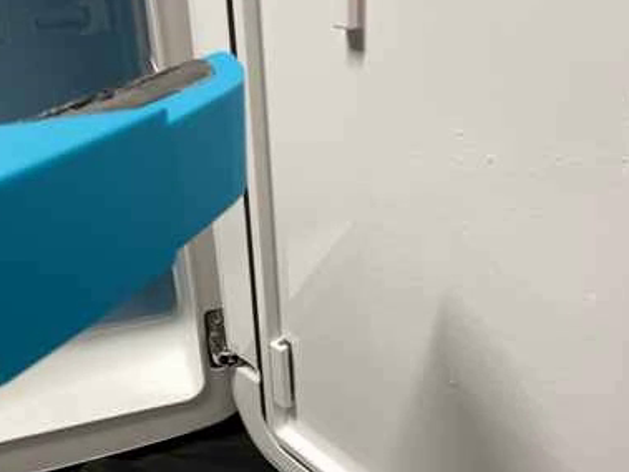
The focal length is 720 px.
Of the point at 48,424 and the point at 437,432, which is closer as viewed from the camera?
the point at 437,432

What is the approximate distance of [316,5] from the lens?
23.6 cm

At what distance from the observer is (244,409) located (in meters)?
0.360

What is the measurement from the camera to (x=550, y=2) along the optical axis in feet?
0.576

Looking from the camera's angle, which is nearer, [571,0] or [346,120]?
[571,0]

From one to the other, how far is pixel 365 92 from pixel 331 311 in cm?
9.4

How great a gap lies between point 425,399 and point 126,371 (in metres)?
0.194

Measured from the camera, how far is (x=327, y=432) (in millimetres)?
318

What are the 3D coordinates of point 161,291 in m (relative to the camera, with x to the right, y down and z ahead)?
(-0.096, 0.035, 0.450)

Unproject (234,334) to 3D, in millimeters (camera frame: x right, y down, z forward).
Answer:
(-38, 47, 343)

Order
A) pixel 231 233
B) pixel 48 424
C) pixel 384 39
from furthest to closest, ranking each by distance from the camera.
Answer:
pixel 48 424, pixel 231 233, pixel 384 39

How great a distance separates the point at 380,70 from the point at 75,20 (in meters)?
0.308

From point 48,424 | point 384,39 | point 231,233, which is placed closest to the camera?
point 384,39

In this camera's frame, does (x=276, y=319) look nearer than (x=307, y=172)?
No

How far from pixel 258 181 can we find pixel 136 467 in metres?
0.178

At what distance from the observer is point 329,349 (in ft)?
0.969

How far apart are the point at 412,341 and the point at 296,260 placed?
6.1cm

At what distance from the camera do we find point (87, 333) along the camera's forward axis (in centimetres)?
42.1

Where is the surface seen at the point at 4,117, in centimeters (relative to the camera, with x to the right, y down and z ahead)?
(-20.8, -7.9, 47.0)

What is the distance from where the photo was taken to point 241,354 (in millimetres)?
344

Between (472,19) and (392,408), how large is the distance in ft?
0.484

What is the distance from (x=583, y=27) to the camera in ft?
0.564

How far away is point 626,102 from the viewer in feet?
0.559
